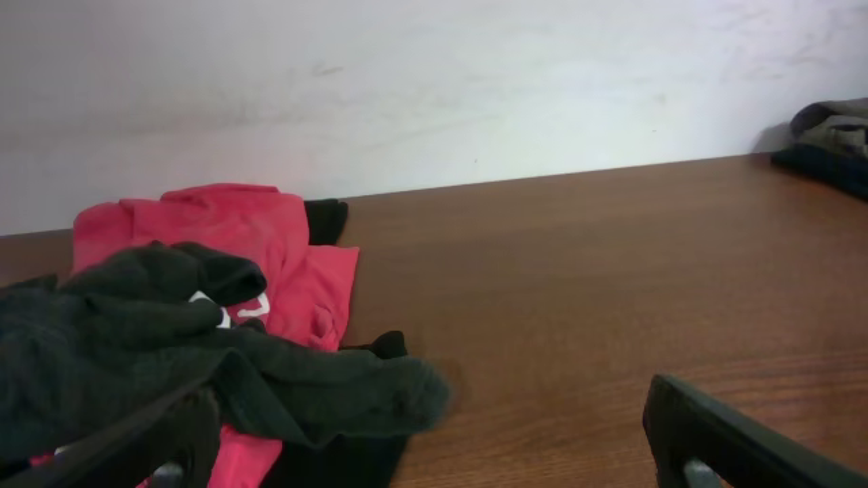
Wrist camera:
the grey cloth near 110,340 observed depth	236 mm.
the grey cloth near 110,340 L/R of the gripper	Left.
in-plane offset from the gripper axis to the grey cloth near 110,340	175 mm left, then 78 mm down.
